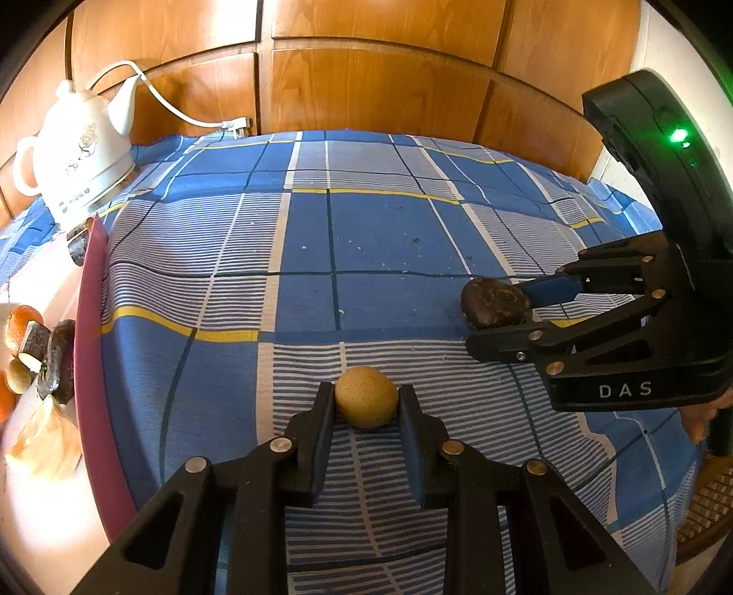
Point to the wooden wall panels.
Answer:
(376, 68)

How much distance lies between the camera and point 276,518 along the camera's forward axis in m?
0.049

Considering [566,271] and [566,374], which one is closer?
[566,374]

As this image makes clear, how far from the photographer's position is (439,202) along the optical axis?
0.811 feet

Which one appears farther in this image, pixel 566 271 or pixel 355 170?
pixel 355 170

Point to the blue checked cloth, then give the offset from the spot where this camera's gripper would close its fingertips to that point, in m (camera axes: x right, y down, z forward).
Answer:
[366,238], offset (0.002, -0.093, 0.067)

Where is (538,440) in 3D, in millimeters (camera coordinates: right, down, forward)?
(90, 62, 115)

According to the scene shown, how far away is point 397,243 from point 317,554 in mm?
192

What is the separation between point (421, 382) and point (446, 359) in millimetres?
21

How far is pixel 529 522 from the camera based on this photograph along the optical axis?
0.046 m

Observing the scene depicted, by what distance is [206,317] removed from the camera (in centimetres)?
13.7

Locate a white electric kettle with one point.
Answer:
(77,155)

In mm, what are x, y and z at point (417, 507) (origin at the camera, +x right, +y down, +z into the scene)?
(21, 76, 94)

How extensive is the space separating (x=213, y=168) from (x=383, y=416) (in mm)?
305

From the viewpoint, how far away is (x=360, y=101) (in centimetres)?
34.8

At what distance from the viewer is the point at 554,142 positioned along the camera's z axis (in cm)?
41.0

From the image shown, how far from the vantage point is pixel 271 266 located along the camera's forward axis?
6.62 inches

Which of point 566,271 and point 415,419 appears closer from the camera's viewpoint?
point 415,419

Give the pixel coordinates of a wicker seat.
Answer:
[706, 508]

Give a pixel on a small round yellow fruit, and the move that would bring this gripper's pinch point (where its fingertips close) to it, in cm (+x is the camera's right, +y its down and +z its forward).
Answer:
(365,396), offset (0.1, -0.6, -2.6)

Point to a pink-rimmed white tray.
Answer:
(90, 330)

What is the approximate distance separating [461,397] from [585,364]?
0.219 feet

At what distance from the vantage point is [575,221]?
0.935 feet
